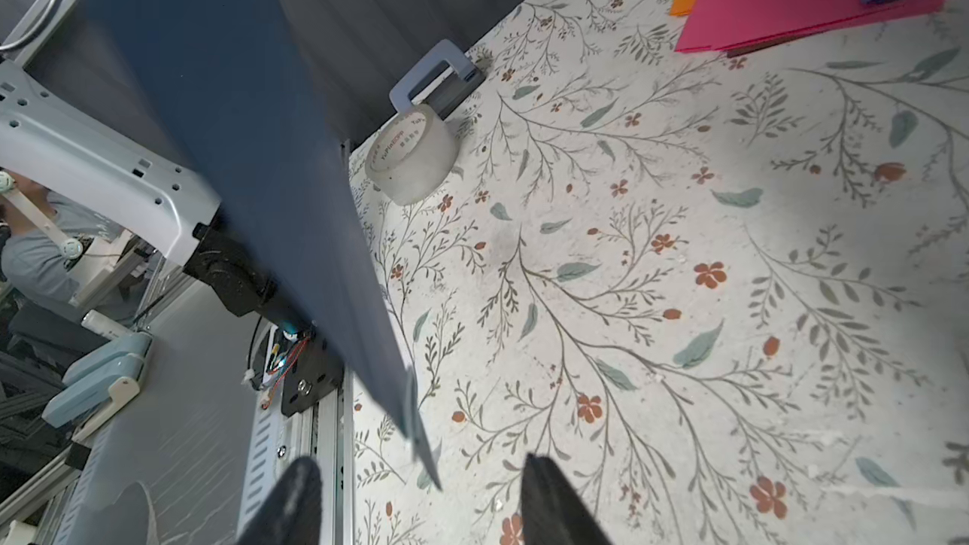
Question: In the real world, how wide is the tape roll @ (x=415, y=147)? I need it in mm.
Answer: 91 millimeters

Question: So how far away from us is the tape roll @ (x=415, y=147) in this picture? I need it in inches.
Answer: 19.8 inches

